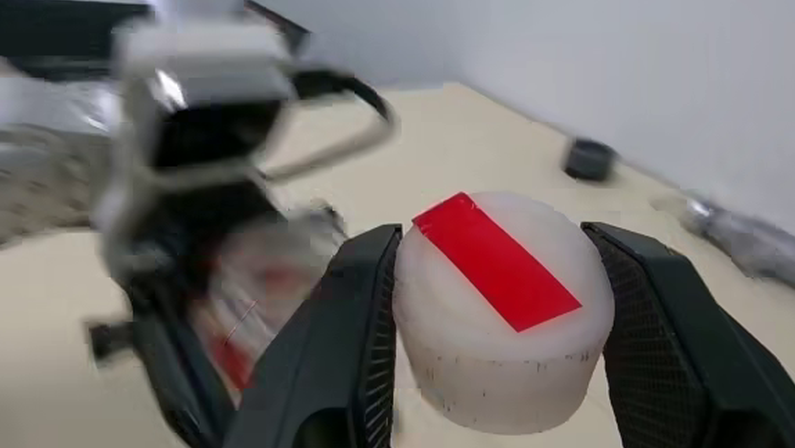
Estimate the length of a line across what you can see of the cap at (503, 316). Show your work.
Actual span ≈ 4.0 cm
Endpoints: (503, 193), (503, 433)
Span in the image = 433 - 193 = 240 px
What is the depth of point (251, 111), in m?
0.16
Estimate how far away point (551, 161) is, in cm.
68.8
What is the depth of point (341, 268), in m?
0.08
